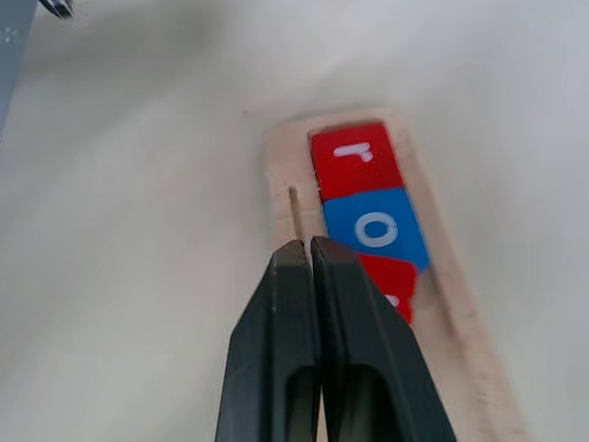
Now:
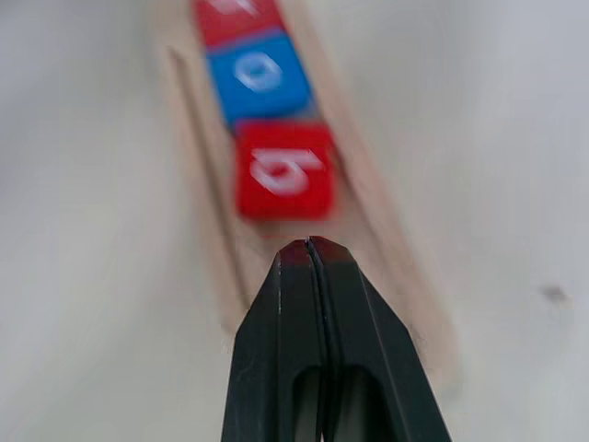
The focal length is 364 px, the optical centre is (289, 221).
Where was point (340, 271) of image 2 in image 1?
on the gripper
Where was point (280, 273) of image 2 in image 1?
on the gripper
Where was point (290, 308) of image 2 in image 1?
on the gripper
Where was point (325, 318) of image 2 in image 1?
on the gripper
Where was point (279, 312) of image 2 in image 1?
on the gripper
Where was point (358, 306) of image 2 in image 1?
on the gripper
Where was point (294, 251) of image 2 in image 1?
on the gripper
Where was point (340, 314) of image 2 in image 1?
on the gripper
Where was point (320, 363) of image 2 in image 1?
on the gripper
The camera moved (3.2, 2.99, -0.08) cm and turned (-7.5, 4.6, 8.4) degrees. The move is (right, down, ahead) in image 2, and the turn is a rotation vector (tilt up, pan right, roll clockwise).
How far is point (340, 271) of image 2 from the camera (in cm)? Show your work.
Match in image 1: it moves with the camera, so can't triangulate
Depth by eye ≈ 7.1 cm
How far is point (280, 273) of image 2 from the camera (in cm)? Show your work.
Match in image 1: it moves with the camera, so can't triangulate
Depth by eye ≈ 7.3 cm
